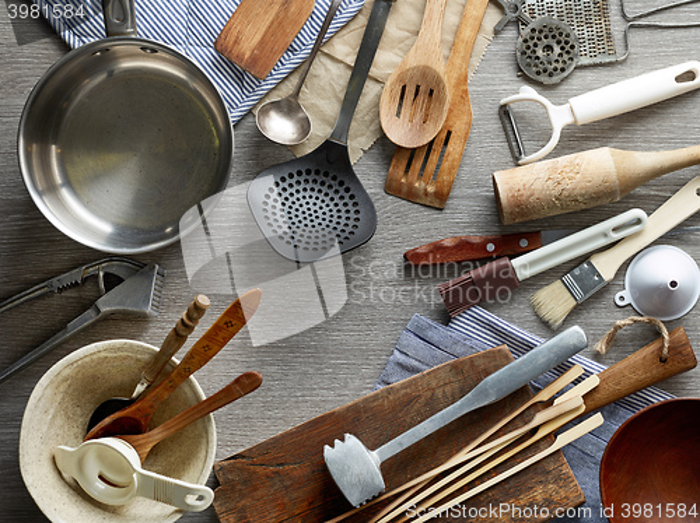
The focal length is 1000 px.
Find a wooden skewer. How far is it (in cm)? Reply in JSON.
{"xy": [580, 389], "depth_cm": 87.6}
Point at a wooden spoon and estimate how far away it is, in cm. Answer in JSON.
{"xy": [182, 371], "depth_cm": 79.1}
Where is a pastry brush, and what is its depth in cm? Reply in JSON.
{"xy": [534, 262], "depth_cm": 91.0}
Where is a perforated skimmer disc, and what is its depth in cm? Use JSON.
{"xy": [312, 206], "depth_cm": 90.5}
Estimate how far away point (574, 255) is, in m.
0.912
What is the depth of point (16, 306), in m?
0.894
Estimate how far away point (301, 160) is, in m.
0.903
